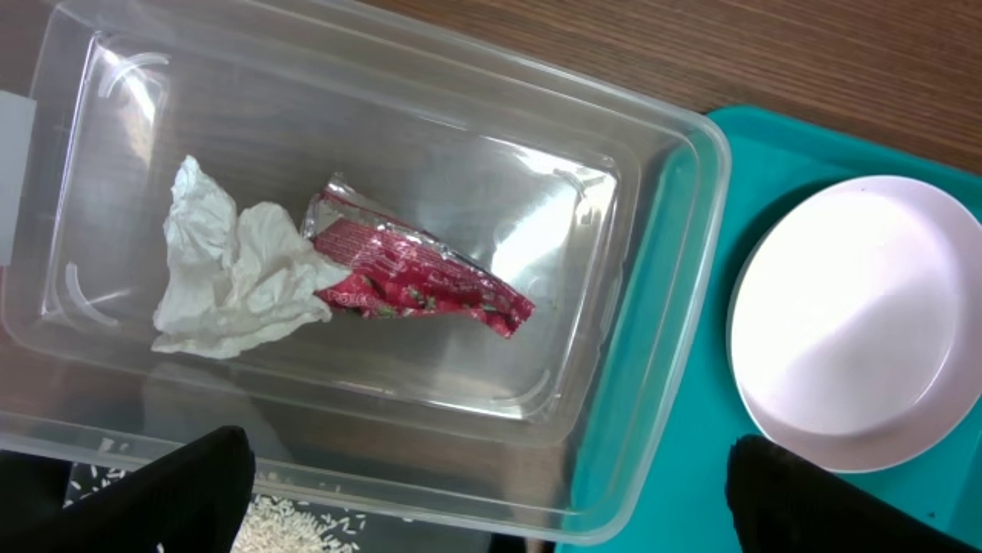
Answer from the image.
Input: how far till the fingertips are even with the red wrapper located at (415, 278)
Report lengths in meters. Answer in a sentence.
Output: The gripper's remaining advance to be level with the red wrapper located at (415, 278) is 0.162 meters.
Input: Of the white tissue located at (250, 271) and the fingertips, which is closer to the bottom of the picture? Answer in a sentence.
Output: The fingertips are nearer the bottom of the picture than the white tissue located at (250, 271).
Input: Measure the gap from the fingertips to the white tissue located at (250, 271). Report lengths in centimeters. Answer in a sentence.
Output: Right now, the white tissue located at (250, 271) is 18.7 centimeters from the gripper tips.
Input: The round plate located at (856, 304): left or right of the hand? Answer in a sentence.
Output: With the gripper as reference, the round plate located at (856, 304) sits to the right.
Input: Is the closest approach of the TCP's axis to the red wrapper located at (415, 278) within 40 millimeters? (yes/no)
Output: no
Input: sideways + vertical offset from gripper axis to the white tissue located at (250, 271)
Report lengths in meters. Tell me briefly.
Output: Move 0.116 meters to the left and 0.030 meters down.
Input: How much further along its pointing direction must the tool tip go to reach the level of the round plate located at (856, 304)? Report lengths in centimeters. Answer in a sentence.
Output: Along where the gripper points, the separation between its tips and the round plate located at (856, 304) is 20.8 centimeters.
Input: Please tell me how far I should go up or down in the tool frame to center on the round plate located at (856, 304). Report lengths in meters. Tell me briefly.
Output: You'd move 0.083 meters down.
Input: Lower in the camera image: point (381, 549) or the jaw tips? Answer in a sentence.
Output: In the camera image, point (381, 549) appears lower than the jaw tips.
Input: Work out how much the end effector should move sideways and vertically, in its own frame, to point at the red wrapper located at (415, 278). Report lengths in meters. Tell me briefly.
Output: Go 0.040 meters to the left and 0.042 meters down.
